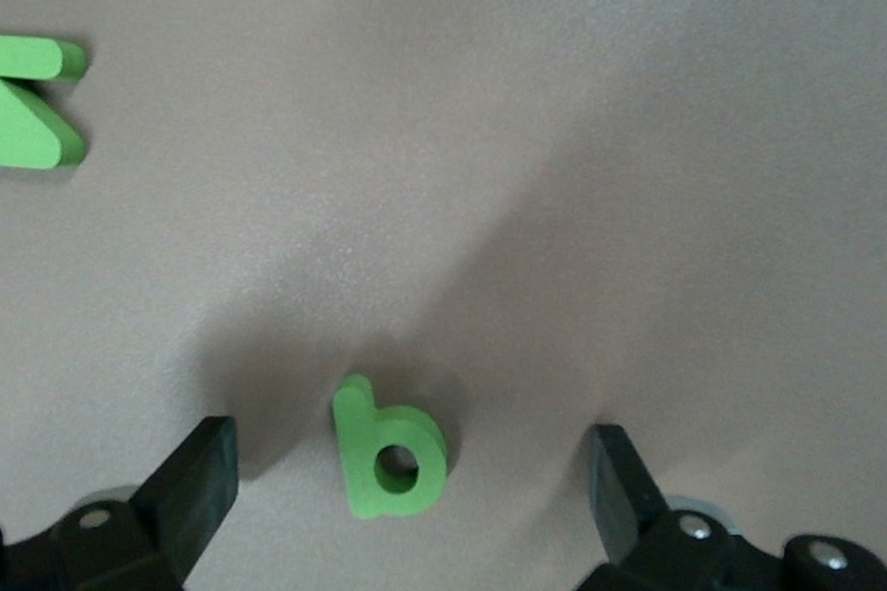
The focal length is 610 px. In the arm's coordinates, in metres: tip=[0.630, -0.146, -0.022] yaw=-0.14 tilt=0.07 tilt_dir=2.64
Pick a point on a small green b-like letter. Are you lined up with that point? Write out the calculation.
Small green b-like letter: pixel (370, 428)
Where the gripper would land: (414, 451)
Error right in the image ≈ -0.007 m
Error up in the image ≈ 0.017 m
Image right, in the arm's axes = (cos(yaw), sin(yaw)) = (cos(-0.14), sin(-0.14)) = (0.990, -0.140)
Image up, in the arm's axes = (-sin(yaw), cos(yaw)) = (0.140, 0.990)
Move = error right × image right + error up × image up = -0.007 × (0.990, -0.140) + 0.017 × (0.140, 0.990) = (-0.005, 0.018) m
Target = tip + move = (0.630, -0.146) + (-0.005, 0.018) = (0.625, -0.128) m
Distance to move = √((-0.005)² + 0.018²) = 0.019 m
Lined up (within 0.02 m)? 0.019 < 0.02, so yes
